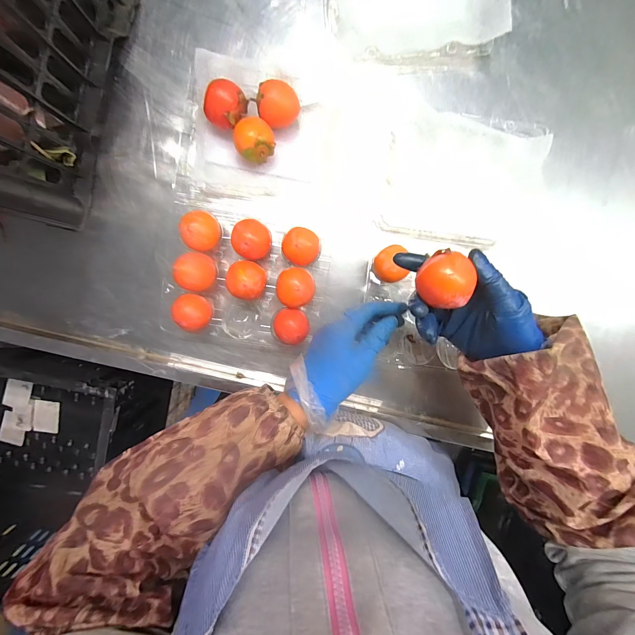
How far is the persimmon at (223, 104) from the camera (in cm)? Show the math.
Edge pixels: (225, 78), (225, 131)
True size ≈ 5.9 cm
Size in the image = 131 - 78 = 53 px
Focal length ≈ 310 px
Distance = focal length * true size / size in the image = 310 * 5.9 / 53 = 34.5 cm
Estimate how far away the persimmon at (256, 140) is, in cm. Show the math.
Edge pixels: (254, 115), (254, 165)
True size ≈ 5.7 cm
Size in the image = 165 - 115 = 50 px
Distance = focal length * true size / size in the image = 310 * 5.7 / 50 = 35.3 cm
